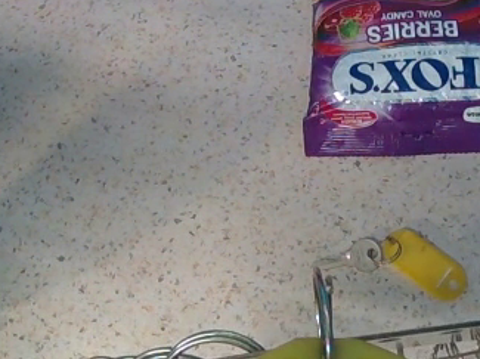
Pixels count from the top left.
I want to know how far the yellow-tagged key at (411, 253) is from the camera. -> 315 millimetres
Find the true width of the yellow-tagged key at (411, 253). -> 22 millimetres
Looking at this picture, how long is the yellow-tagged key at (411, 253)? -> 49 millimetres
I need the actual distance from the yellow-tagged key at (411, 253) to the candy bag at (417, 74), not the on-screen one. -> 101 millimetres
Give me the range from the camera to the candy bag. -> 332 millimetres
